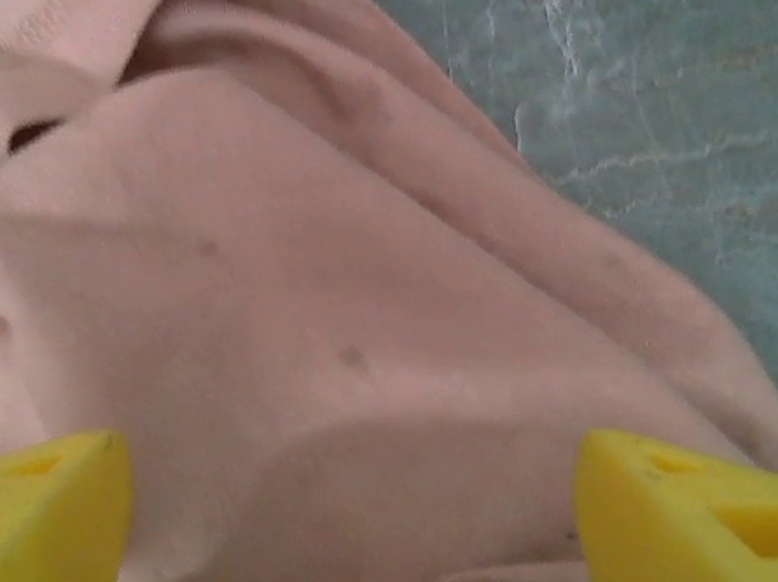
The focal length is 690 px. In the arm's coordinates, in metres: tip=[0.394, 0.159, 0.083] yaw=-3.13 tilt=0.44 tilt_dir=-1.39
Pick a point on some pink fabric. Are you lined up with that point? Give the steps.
Pink fabric: pixel (270, 257)
Spot straight below the gripper: (364, 398)
Gap right in the picture ≈ -0.018 m
Gap up in the picture ≈ 0.025 m
Picture right, in the arm's axes = (cos(yaw), sin(yaw)) = (cos(-3.13), sin(-3.13)) = (-1.000, -0.012)
Picture up, in the arm's axes = (-sin(yaw), cos(yaw)) = (0.012, -1.000)
Move = gap right × picture right + gap up × picture up = -0.018 × (-1.000, -0.012) + 0.025 × (0.012, -1.000) = (0.018, -0.025) m
Goal = tip + move = (0.394, 0.159) + (0.018, -0.025) = (0.412, 0.134) m
Distance to move = √(0.018² + (-0.025)²) = 0.031 m
Lined up (within 0.02 m)? 0.031 ≥ 0.02, so no
